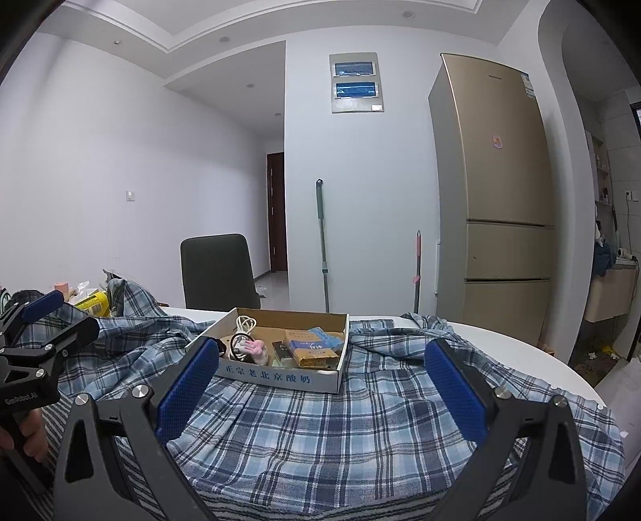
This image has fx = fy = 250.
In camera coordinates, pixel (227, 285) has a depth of 1.21 m.
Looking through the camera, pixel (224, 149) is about 2.81 m away.
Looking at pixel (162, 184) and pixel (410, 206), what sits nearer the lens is pixel (410, 206).
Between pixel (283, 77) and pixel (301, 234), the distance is 1.79 m.
